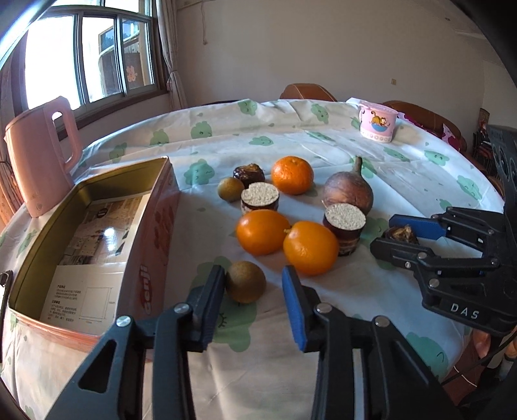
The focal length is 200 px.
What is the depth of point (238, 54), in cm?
172.8
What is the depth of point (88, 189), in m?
0.200
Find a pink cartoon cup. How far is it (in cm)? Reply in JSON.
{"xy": [377, 118], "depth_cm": 33.5}
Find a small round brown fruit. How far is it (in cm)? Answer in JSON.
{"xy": [245, 276], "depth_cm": 10.7}
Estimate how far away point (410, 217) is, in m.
0.135
